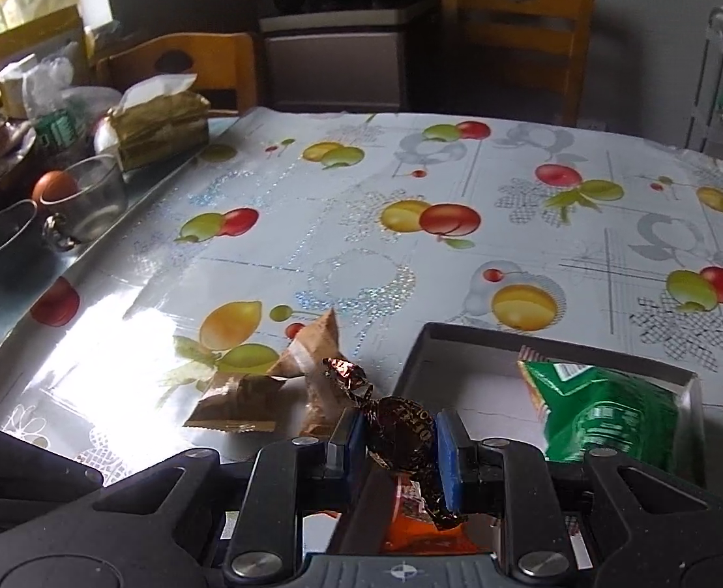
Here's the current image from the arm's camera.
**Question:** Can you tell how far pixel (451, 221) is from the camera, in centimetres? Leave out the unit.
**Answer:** 47.3

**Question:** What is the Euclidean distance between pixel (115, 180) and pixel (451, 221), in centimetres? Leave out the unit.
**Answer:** 38.5

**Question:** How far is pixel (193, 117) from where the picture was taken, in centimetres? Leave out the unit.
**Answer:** 65.7

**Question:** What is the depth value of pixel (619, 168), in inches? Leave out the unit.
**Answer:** 20.6

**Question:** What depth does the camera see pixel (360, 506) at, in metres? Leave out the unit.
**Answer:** 0.249

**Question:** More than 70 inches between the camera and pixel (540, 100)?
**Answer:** No

